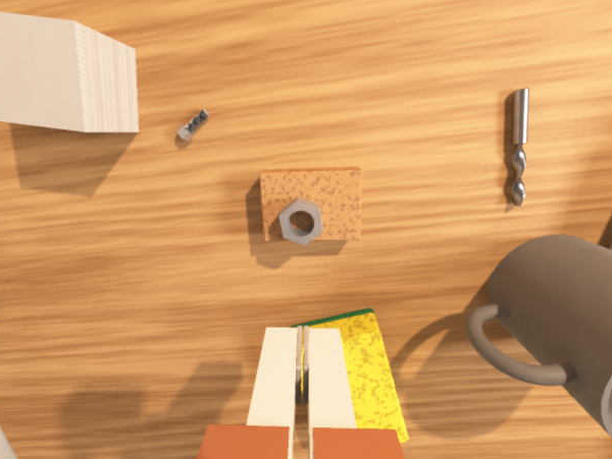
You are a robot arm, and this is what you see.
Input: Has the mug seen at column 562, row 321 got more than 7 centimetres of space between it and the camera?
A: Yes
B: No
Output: A
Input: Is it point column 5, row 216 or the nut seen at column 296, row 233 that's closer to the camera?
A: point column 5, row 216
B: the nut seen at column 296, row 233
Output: B
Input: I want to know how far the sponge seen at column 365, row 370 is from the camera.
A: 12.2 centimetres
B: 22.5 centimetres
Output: B
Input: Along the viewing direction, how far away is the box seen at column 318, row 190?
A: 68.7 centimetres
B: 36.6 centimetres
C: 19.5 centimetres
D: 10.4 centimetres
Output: C
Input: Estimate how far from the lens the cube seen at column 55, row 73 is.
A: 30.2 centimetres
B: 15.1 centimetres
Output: B
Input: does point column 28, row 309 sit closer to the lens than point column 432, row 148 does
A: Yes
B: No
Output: B
